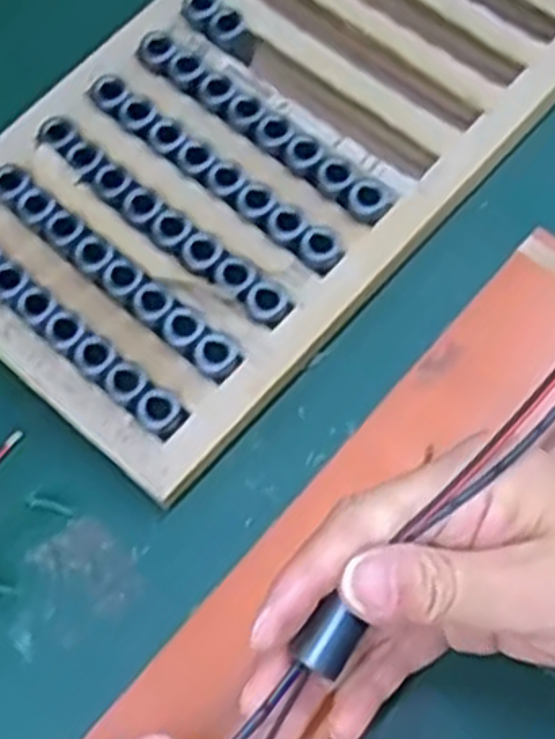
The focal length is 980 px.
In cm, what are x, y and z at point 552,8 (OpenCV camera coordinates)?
(12.6, -16.5, 45.1)

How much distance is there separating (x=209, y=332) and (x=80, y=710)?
15.2 cm

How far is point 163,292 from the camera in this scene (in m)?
0.40

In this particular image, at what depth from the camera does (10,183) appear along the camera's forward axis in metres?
0.42

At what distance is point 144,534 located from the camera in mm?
394

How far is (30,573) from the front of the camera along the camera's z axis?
0.39 meters

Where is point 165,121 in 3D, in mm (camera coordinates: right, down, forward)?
(-49, -109, 429)

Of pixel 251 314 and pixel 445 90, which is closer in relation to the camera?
pixel 251 314

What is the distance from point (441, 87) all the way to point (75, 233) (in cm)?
17.6

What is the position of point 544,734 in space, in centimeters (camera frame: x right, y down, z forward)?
(9.7, 13.3, 36.4)

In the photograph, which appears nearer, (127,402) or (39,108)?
(127,402)

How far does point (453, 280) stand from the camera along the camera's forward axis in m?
0.43

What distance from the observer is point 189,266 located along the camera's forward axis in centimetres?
40.5

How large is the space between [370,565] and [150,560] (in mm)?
137

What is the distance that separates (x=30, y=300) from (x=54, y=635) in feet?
0.44

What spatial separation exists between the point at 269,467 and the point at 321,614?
0.12 meters

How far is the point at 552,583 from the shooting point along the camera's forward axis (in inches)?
11.12

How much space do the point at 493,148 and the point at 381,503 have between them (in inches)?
7.91

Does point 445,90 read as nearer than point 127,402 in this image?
No

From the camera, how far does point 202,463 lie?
386 mm

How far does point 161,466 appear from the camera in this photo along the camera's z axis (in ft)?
1.25
